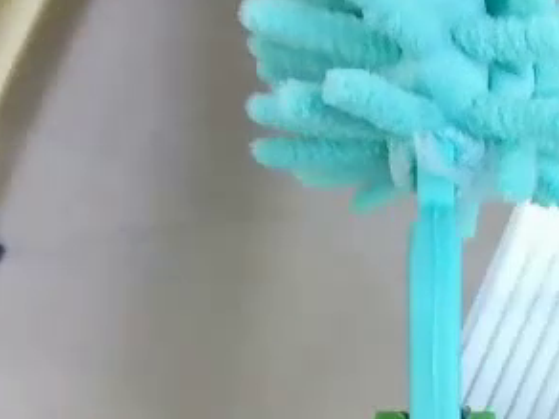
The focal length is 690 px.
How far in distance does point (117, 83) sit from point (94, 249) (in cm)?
12.9

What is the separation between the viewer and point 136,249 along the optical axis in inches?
21.14

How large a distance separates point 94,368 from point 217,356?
10.1 centimetres

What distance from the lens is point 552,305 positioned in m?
0.743

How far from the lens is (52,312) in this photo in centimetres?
53.2

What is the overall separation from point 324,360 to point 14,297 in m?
0.258

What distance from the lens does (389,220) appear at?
561 mm

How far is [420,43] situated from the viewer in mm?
115

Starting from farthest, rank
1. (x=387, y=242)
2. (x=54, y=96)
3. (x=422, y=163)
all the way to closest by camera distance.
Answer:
(x=387, y=242) → (x=54, y=96) → (x=422, y=163)

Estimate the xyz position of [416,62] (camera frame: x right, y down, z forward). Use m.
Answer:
(0.023, -0.026, 0.118)

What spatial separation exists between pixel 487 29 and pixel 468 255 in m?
0.492

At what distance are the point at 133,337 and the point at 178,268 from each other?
0.219 ft

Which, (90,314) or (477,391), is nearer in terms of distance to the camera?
(90,314)

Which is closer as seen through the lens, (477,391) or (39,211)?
(39,211)

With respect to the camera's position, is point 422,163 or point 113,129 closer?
point 422,163

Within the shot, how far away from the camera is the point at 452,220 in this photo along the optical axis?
125 mm

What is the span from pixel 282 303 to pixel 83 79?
0.777 ft

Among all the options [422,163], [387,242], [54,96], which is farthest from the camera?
[387,242]

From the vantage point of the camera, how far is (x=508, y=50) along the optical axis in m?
0.117

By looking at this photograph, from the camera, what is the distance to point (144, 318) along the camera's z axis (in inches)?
21.35

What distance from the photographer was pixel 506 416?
74.4 centimetres

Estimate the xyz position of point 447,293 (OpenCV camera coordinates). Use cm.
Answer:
(3.0, 1.5, 12.2)

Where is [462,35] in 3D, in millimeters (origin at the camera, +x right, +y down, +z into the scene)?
(32, -31, 118)
